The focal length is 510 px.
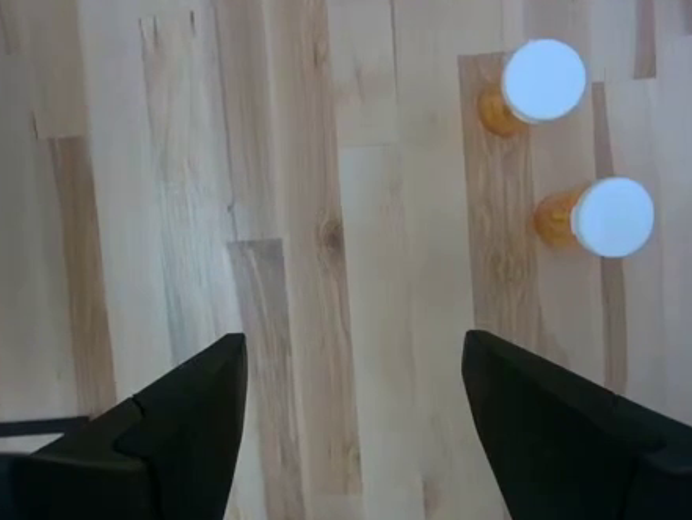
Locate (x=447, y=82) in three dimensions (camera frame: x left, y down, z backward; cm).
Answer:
(-7.0, -12.3, -36.1)

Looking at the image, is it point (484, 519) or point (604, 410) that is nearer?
point (604, 410)

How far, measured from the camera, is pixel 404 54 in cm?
35.9

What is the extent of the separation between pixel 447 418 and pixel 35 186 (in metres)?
0.343

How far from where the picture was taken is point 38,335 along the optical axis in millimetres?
355

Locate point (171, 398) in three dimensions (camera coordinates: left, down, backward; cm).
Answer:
(2.5, 2.0, -7.2)

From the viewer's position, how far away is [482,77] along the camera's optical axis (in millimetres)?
362

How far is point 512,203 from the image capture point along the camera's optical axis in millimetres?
366

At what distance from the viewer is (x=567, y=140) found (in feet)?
1.201

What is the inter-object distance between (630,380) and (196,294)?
0.316 metres

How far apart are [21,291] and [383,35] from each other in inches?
12.56

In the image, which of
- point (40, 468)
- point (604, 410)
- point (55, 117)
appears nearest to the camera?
point (40, 468)

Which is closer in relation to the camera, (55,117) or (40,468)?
(40,468)

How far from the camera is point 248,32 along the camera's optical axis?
354 millimetres

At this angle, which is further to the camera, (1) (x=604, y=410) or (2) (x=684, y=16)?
(2) (x=684, y=16)

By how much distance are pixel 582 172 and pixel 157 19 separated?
0.317 meters

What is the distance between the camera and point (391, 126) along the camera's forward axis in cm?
36.1

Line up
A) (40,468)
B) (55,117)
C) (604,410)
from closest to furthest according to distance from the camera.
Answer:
1. (40,468)
2. (604,410)
3. (55,117)

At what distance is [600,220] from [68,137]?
353 mm

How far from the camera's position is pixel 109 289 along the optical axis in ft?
1.170

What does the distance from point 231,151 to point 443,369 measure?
8.54 inches

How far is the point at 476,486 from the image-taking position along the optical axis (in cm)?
37.3

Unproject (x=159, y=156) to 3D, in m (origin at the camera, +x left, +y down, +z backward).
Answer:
(0.134, -0.074, -0.355)
